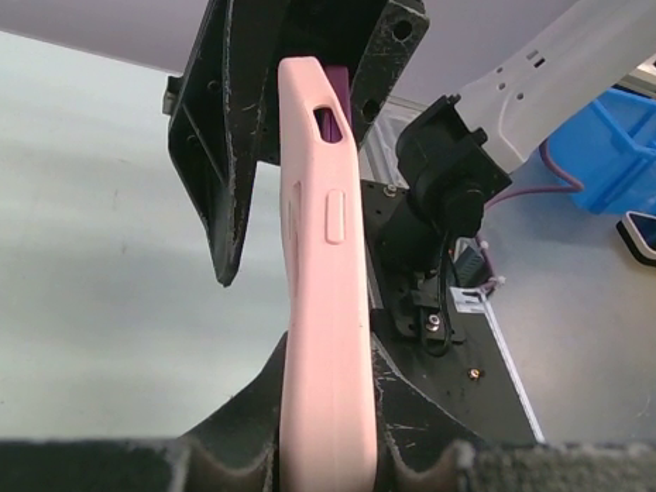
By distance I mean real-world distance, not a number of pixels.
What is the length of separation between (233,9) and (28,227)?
0.950ft

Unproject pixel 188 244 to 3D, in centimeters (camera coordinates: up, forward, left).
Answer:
(0.1, 45.2, 11.3)

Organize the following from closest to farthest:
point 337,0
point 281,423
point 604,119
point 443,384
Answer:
point 281,423 → point 337,0 → point 443,384 → point 604,119

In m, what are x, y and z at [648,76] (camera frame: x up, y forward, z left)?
(0.397, 1.285, -0.752)

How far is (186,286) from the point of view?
42.1 centimetres

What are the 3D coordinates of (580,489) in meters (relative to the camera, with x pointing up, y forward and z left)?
(-0.014, 0.031, -0.015)

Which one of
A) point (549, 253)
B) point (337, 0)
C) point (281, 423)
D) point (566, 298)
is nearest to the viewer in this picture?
point (281, 423)

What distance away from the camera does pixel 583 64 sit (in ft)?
1.232

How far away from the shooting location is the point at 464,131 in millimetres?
425

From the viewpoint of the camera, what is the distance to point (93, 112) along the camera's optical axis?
529mm

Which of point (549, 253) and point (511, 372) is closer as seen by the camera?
point (511, 372)

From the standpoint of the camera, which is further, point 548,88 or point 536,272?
point 536,272

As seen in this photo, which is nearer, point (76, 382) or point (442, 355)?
point (76, 382)

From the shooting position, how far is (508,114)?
401 millimetres

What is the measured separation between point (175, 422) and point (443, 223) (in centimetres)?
25.2

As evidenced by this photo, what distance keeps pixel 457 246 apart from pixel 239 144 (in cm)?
38.7

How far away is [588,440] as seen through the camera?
44.7 centimetres

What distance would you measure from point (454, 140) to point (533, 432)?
24.3 centimetres

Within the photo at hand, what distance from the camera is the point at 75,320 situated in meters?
0.368

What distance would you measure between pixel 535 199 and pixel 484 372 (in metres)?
0.350

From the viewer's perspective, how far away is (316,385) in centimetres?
7.8

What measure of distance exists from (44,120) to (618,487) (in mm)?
552

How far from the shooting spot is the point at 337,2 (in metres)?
0.222
